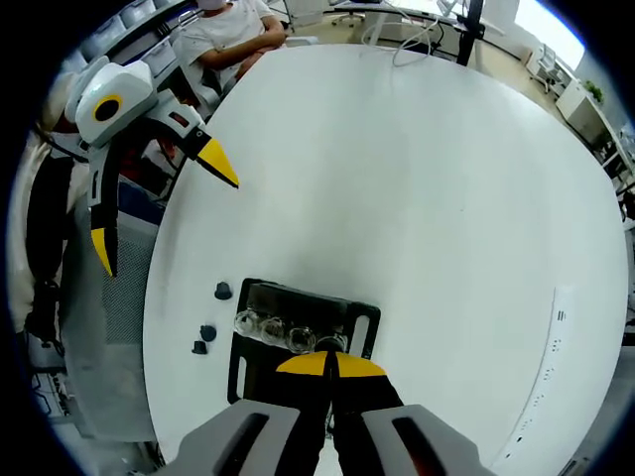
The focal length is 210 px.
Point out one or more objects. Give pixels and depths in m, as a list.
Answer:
- vise (361, 319): 0.183 m

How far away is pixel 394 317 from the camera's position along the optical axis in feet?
0.595

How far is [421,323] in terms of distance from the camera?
177 mm

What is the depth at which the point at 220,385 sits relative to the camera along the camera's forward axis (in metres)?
0.186

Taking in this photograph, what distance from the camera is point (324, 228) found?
0.207m

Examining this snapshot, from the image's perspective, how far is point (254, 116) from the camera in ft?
0.853

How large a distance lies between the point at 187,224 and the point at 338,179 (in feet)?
0.670

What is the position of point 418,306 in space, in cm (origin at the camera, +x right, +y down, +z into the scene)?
(8.5, 5.1, 18.0)

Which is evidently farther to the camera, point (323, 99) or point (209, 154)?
point (323, 99)

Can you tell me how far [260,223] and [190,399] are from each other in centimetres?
25.5

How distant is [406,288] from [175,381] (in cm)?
32.0

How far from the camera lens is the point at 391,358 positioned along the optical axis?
0.570ft

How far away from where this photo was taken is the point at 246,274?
208 mm

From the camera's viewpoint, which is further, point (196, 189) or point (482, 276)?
point (196, 189)

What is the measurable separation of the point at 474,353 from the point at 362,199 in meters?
0.203

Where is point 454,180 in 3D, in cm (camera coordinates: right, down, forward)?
(14.6, -8.2, 20.0)

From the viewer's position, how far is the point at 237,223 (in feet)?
0.727
